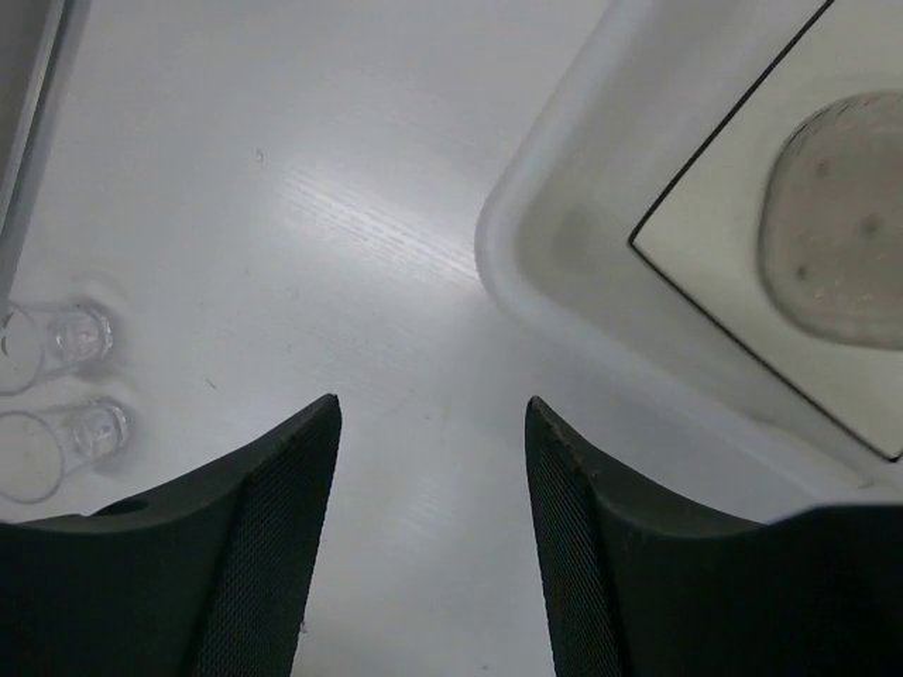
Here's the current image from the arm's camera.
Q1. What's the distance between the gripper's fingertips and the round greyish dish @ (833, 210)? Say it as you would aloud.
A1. three hundred twenty millimetres

